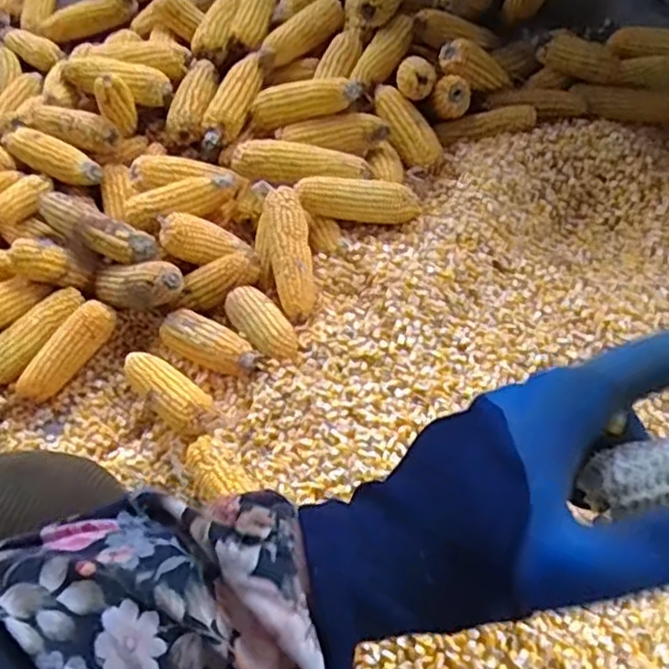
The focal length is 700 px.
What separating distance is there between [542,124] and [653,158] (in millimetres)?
167

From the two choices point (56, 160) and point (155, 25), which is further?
point (155, 25)

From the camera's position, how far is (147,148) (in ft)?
3.634

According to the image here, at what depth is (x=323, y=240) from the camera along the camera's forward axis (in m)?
0.951

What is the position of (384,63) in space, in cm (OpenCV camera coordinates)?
(7.9, -42.7, 110.4)

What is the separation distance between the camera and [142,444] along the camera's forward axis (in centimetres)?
87.3

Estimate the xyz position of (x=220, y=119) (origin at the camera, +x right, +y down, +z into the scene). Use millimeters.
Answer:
(-174, -327, 1065)

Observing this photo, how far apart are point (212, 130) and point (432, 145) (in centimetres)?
33.4

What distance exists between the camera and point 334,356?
838 mm

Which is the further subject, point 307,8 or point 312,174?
point 307,8

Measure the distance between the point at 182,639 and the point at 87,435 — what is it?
0.696 m

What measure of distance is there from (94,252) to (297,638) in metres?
0.809

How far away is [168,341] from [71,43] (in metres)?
0.697

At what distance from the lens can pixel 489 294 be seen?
2.908 feet

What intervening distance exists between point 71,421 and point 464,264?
555mm

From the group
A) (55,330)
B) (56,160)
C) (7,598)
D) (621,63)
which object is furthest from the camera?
(621,63)

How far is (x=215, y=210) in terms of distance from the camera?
3.300ft

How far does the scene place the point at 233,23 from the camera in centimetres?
116.2

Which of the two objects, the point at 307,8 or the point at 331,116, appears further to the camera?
the point at 307,8

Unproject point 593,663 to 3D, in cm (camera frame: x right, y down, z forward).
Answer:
(22.9, 29.1, 61.9)

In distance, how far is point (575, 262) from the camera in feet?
3.049

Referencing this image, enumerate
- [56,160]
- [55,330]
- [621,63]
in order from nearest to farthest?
1. [55,330]
2. [56,160]
3. [621,63]

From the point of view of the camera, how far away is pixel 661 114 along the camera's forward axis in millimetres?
1148
